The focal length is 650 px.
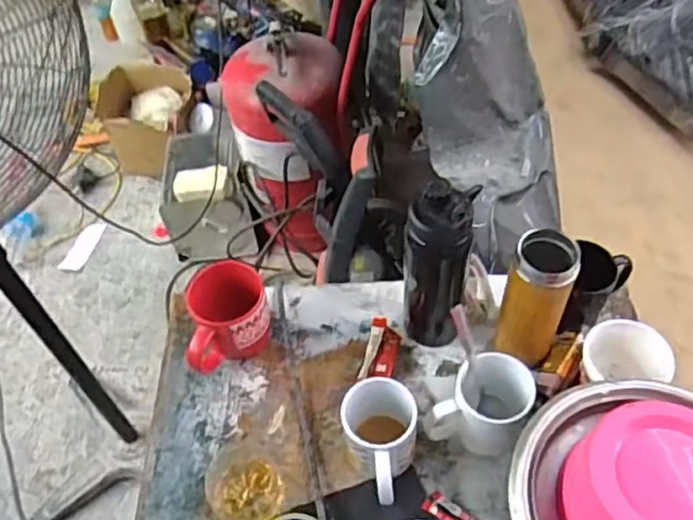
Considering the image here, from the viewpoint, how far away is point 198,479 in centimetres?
75.0

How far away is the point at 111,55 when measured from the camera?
2.643 m

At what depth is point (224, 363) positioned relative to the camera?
837 mm

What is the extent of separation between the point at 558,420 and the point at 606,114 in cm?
188.1

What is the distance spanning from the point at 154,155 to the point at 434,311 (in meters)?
1.590

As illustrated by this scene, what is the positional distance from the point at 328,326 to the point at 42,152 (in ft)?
6.435

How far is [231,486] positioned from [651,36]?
6.805 feet

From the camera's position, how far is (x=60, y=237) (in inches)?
80.33

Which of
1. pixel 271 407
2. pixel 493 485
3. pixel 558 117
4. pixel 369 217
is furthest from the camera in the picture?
pixel 558 117

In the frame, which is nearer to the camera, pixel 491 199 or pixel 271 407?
pixel 271 407

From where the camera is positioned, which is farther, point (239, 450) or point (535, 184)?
point (535, 184)

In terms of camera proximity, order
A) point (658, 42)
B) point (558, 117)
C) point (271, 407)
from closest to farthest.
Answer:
1. point (271, 407)
2. point (658, 42)
3. point (558, 117)

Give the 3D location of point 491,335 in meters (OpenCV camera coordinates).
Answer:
(0.186, 0.097, 0.839)

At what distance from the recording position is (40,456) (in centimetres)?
158.5

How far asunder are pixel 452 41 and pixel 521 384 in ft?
1.855

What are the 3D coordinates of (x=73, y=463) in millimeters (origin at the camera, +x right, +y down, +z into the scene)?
(-664, 494, 1588)

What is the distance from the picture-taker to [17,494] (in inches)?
60.01

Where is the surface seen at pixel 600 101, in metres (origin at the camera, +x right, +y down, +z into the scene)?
(0.889, -0.556, 2.289)

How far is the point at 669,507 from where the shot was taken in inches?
21.04

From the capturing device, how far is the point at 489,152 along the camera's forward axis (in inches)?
42.52

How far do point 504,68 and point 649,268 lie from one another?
97.6 centimetres

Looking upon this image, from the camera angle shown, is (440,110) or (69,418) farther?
(69,418)

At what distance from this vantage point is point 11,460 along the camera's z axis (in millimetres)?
1567
